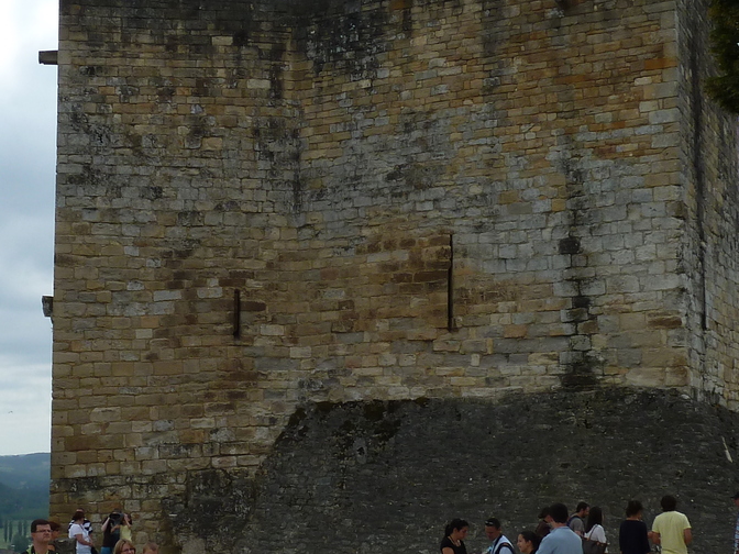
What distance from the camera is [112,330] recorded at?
15995mm

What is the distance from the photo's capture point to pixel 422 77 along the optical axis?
16.5 meters

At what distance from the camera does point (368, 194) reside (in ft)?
54.3

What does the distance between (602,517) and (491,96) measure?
19.3 feet

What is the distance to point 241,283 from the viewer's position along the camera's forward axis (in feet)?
54.2

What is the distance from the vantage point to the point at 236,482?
16.0m

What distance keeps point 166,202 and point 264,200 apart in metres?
1.42

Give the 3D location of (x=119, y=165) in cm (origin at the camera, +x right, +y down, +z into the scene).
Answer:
(-355, -158, 1631)

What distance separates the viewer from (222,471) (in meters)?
16.1

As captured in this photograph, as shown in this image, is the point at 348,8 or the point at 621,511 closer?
the point at 621,511

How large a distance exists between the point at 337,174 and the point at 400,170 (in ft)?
3.24

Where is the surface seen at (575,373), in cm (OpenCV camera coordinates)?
(262, 124, 1514)

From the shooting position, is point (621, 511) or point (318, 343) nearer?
point (621, 511)

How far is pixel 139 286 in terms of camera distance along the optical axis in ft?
53.0

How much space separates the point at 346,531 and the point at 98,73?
735cm

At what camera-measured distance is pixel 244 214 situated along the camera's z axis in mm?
16709

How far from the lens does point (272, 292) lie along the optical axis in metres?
16.6

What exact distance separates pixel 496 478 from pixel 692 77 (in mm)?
5844

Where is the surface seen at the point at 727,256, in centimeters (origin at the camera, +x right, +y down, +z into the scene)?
(499, -27, 1687)

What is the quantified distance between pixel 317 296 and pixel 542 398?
3.52 meters
